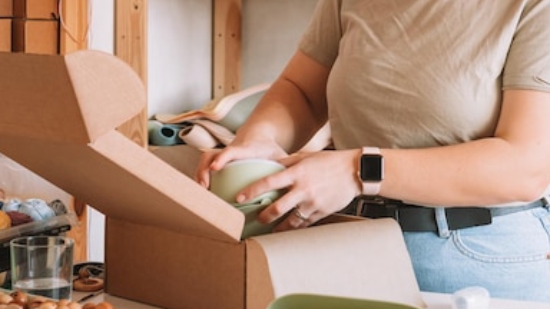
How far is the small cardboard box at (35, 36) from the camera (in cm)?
231.8
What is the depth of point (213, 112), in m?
2.869
